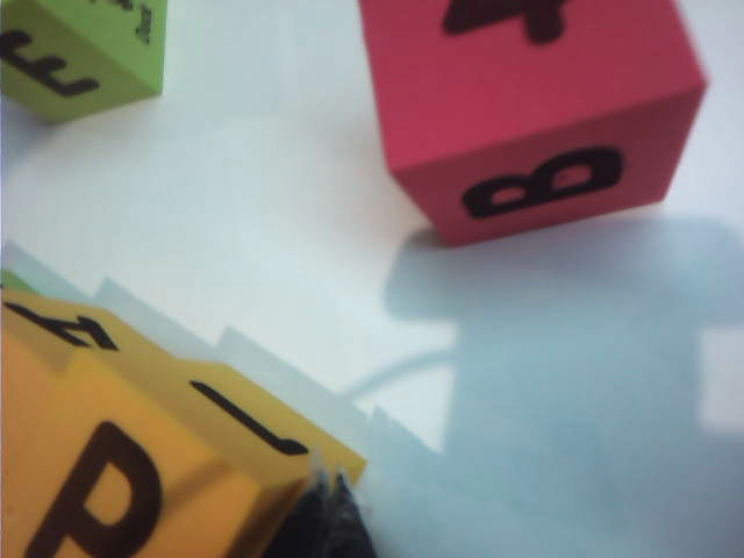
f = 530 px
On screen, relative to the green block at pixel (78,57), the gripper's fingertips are lower.
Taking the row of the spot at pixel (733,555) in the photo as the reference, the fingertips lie above it.
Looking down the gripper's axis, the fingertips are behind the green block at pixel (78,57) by 4.4 in.
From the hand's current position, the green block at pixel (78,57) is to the left.
